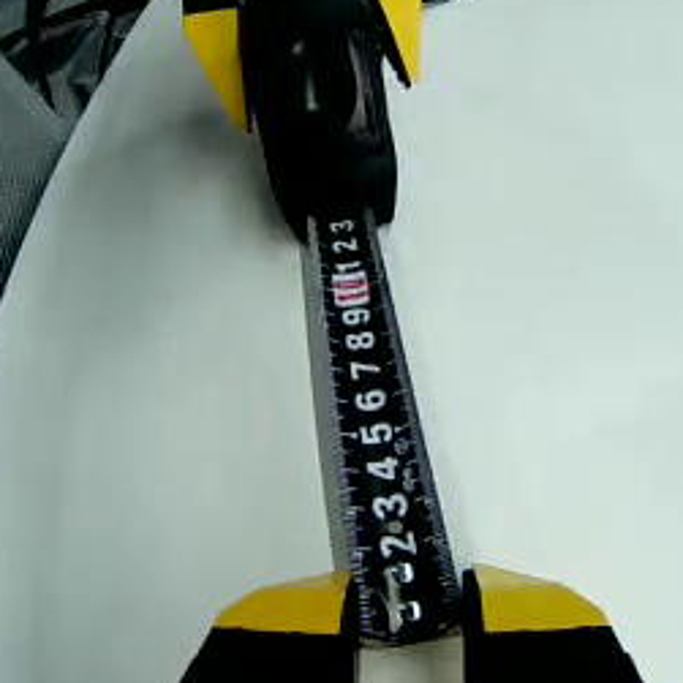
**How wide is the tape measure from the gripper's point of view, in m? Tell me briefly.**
Close to 0.025 metres.

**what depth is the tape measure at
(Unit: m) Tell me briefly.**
Somewhere near 0.128 metres.

